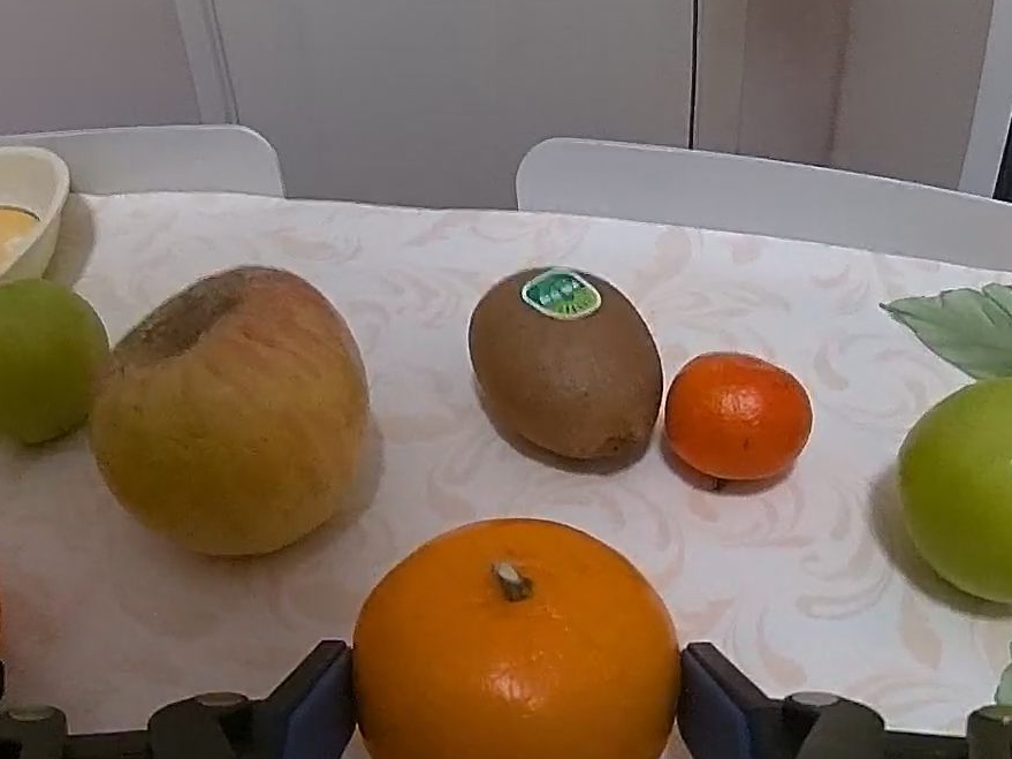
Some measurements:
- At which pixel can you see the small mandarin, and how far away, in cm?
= x=738, y=416, 20.9 cm
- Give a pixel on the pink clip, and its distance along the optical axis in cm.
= no pink clip in this image
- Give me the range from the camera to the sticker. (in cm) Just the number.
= 22.8
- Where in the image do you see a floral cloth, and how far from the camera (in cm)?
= x=419, y=264, 30.7 cm
